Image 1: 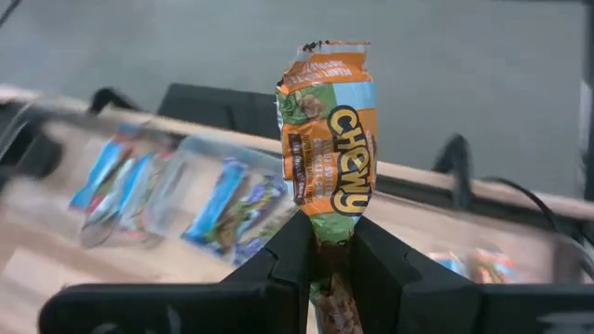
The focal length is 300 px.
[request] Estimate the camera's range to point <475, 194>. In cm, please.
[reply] 37 cm
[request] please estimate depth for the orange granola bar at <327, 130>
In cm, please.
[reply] 9 cm
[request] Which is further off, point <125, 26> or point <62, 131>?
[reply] point <125, 26>
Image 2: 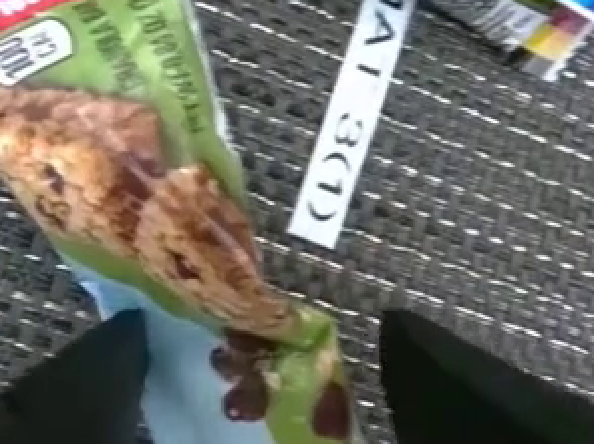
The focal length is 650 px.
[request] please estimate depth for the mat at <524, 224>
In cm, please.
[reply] 12 cm
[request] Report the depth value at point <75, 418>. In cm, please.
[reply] 7 cm
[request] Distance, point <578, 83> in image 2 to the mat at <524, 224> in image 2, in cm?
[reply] 3 cm
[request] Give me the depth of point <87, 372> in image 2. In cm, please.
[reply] 8 cm
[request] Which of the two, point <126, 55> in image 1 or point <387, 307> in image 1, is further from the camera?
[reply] point <126, 55> in image 1
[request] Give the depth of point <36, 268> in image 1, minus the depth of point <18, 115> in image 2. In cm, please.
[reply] 37 cm
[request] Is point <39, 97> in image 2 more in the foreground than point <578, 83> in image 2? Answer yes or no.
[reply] yes
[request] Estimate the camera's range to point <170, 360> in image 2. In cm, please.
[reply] 10 cm
